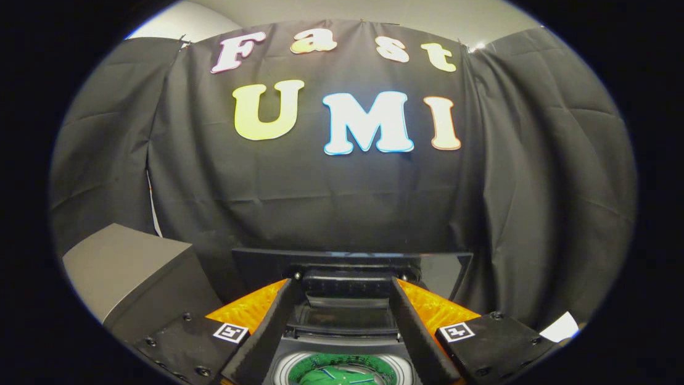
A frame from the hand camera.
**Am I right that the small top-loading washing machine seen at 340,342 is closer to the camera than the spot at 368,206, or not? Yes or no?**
yes

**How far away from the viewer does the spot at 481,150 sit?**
74.8cm

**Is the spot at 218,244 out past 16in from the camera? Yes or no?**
yes

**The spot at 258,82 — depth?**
74.9cm

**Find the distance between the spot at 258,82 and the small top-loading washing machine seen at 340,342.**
109.8cm

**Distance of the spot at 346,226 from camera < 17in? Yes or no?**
no

